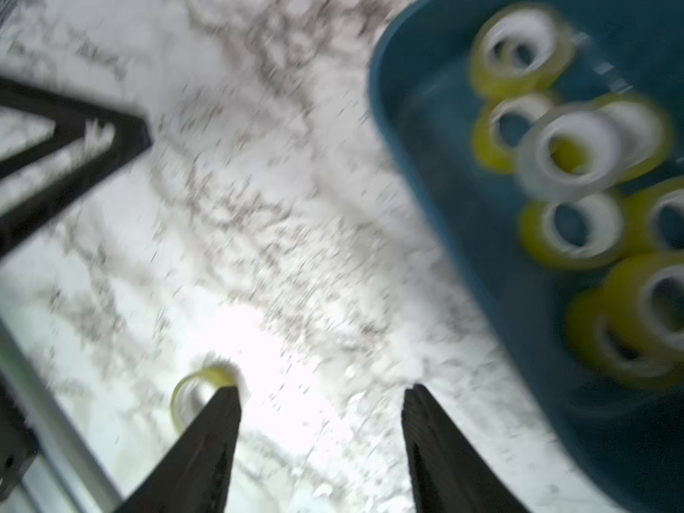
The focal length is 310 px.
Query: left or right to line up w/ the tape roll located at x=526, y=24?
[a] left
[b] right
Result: b
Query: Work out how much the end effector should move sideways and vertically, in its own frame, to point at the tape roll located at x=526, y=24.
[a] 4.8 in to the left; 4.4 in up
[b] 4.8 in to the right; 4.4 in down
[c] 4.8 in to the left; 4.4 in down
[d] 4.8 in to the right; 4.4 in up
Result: d
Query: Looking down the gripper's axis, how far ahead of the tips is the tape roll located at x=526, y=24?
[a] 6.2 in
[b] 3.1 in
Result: a
